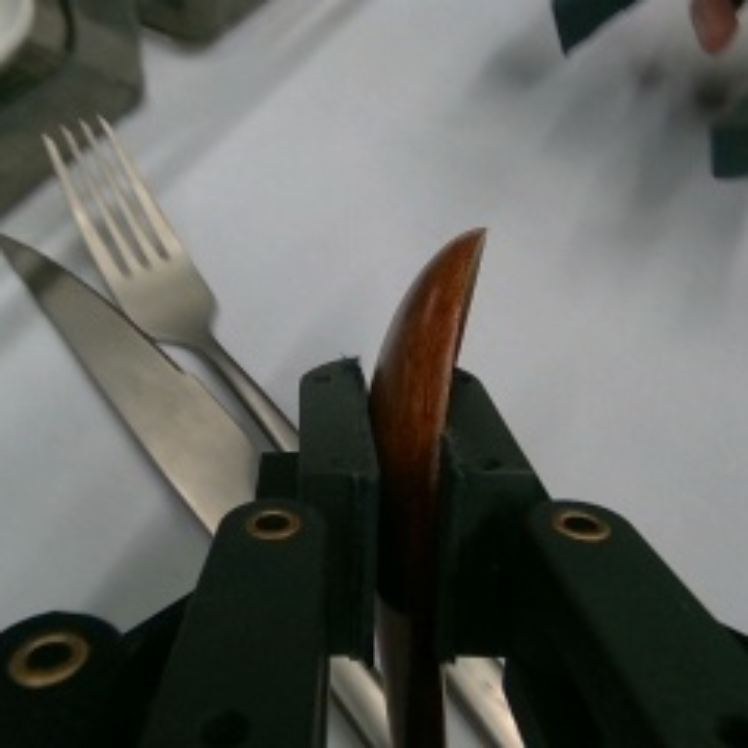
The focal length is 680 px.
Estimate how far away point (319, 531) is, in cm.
6.9
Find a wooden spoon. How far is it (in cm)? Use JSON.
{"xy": [422, 341], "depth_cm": 8.8}
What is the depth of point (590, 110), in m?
0.257
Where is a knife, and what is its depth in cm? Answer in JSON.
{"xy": [197, 444], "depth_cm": 15.9}
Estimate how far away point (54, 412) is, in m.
0.162
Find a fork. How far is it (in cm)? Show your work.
Location: (141, 260)
Opposite edges: (129, 317), (199, 275)
Apparent span = √((199 - 129)² + (317 - 275)²) = 82 px
Real span ≈ 2.3 cm
Depth = focal length × real span / apparent span = 680 × 2.3 / 82 = 19.1 cm
